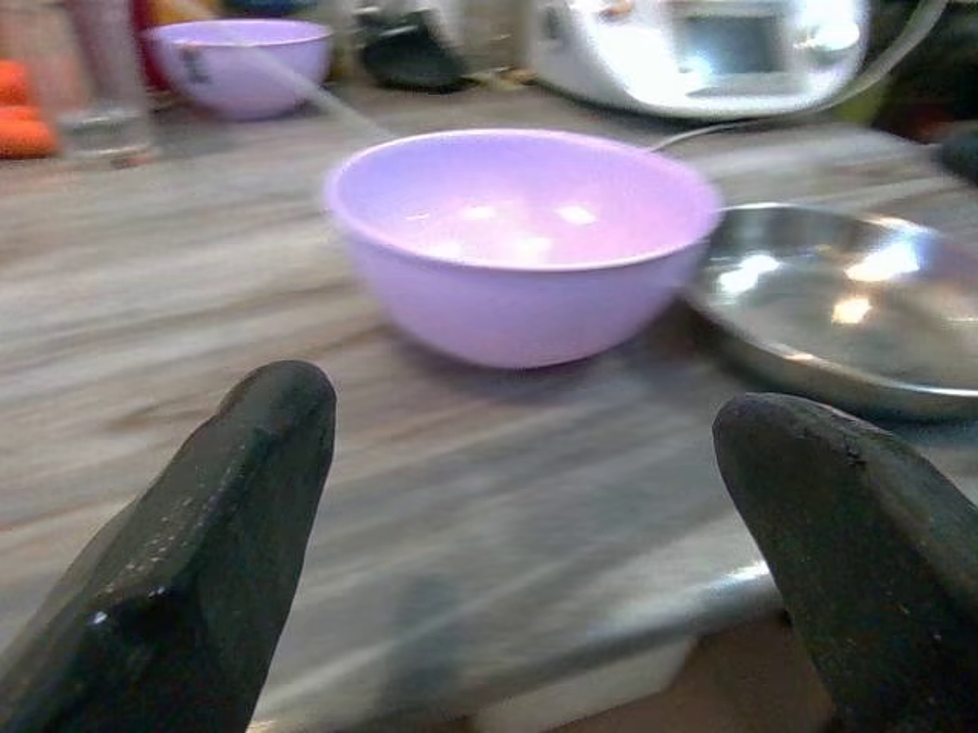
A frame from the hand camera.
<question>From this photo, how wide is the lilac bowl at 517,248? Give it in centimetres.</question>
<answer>Around 11.2 cm</answer>
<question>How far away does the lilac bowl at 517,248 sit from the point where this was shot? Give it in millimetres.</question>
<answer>Around 270 mm</answer>
